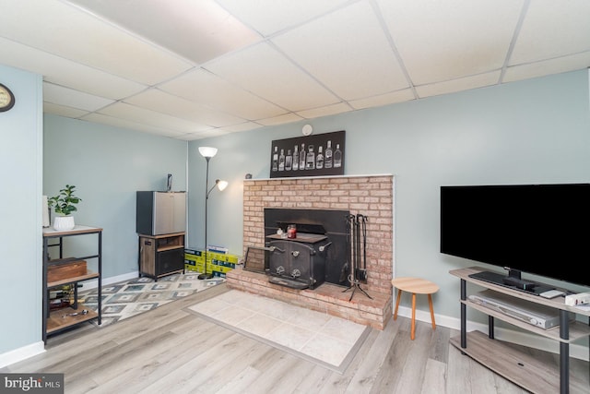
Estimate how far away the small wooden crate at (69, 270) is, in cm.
243.4
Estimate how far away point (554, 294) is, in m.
1.73
